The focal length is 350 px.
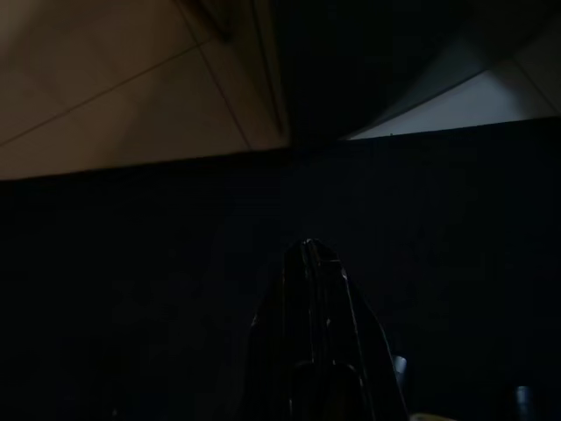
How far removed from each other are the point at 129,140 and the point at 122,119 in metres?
0.07

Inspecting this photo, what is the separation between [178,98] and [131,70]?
0.575 feet

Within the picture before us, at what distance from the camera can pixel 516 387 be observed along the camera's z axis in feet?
1.86

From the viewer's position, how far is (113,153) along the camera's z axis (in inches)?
34.46

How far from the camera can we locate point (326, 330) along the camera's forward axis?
0.07m

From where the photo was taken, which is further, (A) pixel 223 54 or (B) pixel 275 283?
(A) pixel 223 54

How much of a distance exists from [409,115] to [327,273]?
0.76m

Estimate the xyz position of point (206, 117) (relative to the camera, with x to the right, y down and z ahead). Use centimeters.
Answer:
(-18.5, -23.6, 86.2)

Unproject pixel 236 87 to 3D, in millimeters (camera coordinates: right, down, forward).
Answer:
(-113, -311, 866)

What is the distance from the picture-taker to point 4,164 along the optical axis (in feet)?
3.00

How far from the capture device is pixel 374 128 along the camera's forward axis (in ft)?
2.51

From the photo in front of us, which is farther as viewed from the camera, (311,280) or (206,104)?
(206,104)

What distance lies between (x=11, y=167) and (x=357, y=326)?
3.664ft

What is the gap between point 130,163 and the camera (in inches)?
33.74

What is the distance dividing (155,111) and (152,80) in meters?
0.10

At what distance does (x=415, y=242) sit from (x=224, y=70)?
2.017 ft

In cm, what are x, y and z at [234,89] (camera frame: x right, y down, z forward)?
(-11.7, -30.7, 86.6)

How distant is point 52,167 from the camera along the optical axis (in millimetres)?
896

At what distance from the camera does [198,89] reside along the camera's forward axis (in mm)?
884

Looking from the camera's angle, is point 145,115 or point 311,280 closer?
point 311,280

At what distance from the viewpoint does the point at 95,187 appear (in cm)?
86.4
